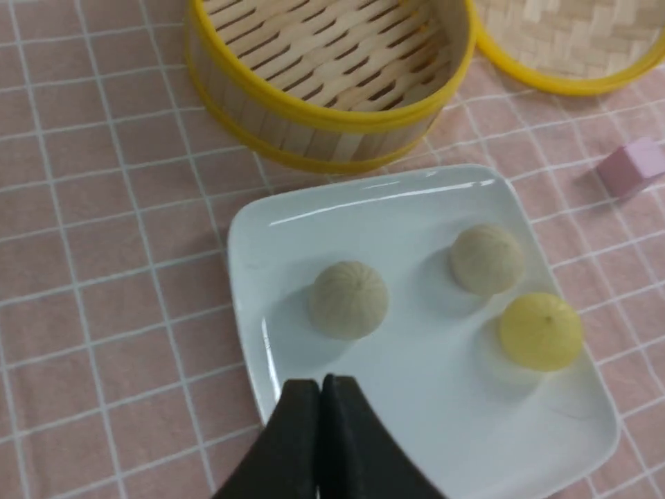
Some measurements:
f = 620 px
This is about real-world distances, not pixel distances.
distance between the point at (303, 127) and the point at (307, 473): 367 millimeters
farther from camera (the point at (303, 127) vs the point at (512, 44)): the point at (512, 44)
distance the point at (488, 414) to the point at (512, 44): 349 millimeters
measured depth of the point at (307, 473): 82 millimeters
